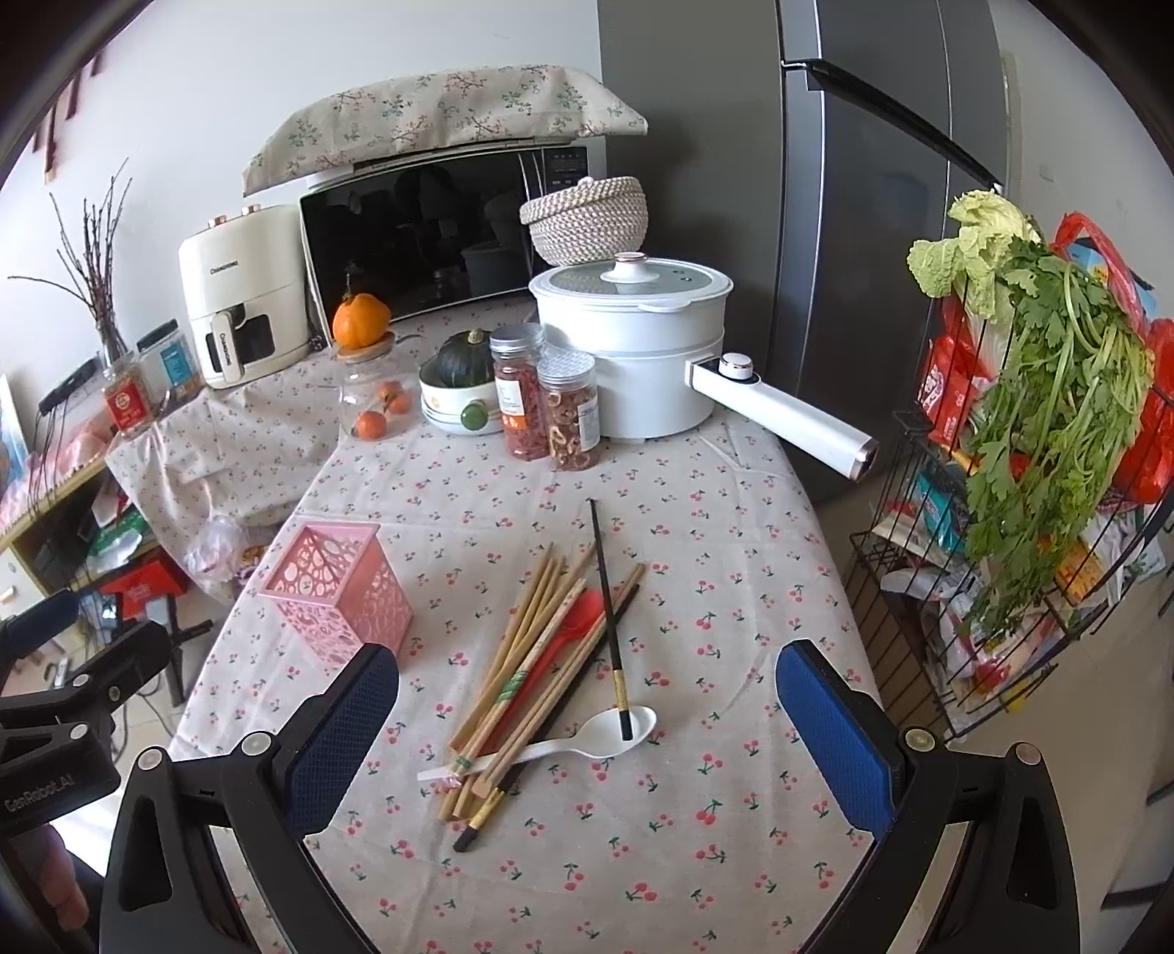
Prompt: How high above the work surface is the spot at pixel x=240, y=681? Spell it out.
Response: zero millimetres

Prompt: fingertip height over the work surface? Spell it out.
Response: one hundred eighty millimetres

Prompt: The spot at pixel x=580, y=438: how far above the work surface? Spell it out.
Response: forty-three millimetres

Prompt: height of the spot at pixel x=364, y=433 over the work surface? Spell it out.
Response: twenty-two millimetres

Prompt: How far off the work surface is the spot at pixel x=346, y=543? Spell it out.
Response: eighty millimetres

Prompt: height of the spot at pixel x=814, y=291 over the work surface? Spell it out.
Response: one hundred sixty-six millimetres

